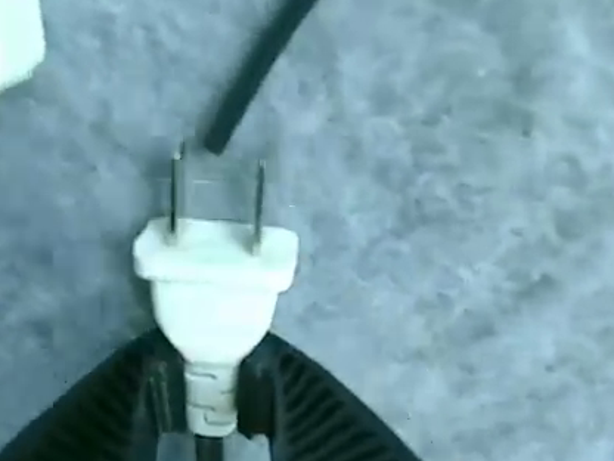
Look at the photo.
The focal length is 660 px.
1. i need the depth for the surface at <468, 254>
[A] 44.2 cm
[B] 10.2 cm
[C] 27.1 cm
[D] 16.6 cm
B
2. Length of the straight line joining the surface at <502, 359> and the surface at <208, 80>?
[A] 6.6 cm
[B] 13.9 cm
[C] 3.2 cm
[D] 29.0 cm
A
3. What's the camera's distance to the surface at <419, 179>?
[A] 9.5 cm
[B] 20.1 cm
[C] 42.3 cm
A
4. What's the distance to the surface at <323, 321> from the camera position?
[A] 10.8 cm
[B] 21.3 cm
[C] 41.8 cm
A
5. The surface at <502, 359>: less than 5 cm from camera?
[A] Yes
[B] No
B
6. What is the Euclidean distance between the surface at <155, 325> and the surface at <21, 132>?
[A] 0.9 cm
[B] 1.8 cm
[C] 3.6 cm
C
7. Work out how far the surface at <208, 80> is from the camera's viewpoint.
[A] 14.2 cm
[B] 8.7 cm
B
